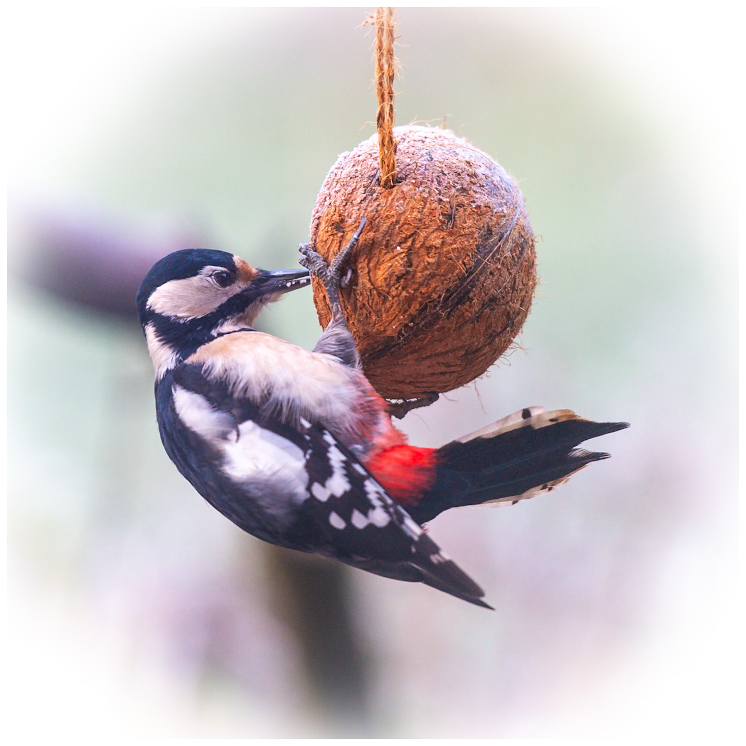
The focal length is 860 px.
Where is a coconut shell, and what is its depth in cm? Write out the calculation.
Position in the image: (427, 260)
Opposite edges: (409, 126), (445, 390)
Apparent span = sqrt((445 - 409)^2 + (390 - 126)^2) = 266 px
Physical span ≈ 11.3 cm
Depth = focal length * physical span / apparent span = 860 * 11.3 / 266 = 36.5 cm
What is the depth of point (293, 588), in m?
0.53
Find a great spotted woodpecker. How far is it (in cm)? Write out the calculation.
Position in the image: (324, 426)
Opposite edges: (141, 321), (529, 497)
Apparent span = sqrt((529 - 141)^2 + (497 - 321)^2) = 426 px
Physical span ≈ 18.3 cm
Depth = focal length * physical span / apparent span = 860 * 18.3 / 426 = 36.9 cm
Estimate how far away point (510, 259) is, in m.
0.37
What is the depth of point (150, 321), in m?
0.40
